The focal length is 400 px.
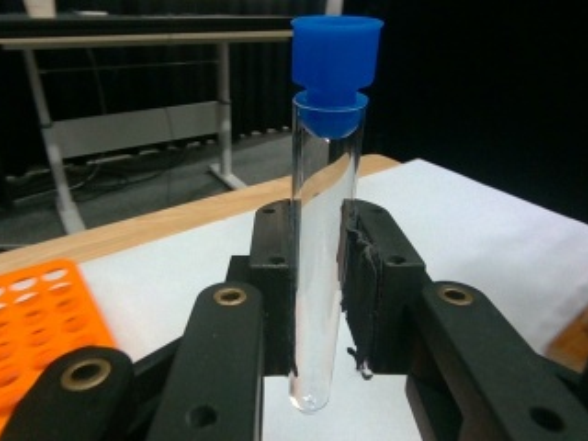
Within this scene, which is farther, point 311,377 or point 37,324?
point 37,324

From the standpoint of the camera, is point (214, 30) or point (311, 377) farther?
point (214, 30)

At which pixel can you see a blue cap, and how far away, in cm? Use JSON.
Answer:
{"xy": [333, 63], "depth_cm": 5.9}

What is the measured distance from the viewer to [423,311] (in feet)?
0.23

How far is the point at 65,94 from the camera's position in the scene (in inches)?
65.42

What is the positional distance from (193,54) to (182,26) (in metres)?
1.00

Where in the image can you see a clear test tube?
(324, 248)

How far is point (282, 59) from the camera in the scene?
245.2 centimetres

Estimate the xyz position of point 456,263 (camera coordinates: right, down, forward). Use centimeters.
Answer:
(18.2, 4.8, 45.2)

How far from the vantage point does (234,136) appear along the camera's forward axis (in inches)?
97.71

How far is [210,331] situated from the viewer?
0.06 meters

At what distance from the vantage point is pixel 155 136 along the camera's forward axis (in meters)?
1.76

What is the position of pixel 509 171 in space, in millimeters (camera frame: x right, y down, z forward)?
(603, -136, 1130)

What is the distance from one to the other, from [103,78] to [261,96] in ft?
3.25

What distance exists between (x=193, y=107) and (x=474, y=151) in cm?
120.1

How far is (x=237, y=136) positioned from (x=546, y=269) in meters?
2.22

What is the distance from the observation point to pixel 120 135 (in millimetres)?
1656

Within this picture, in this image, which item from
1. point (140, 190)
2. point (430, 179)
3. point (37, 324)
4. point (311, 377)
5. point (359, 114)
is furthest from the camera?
point (140, 190)

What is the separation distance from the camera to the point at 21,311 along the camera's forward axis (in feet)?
0.91
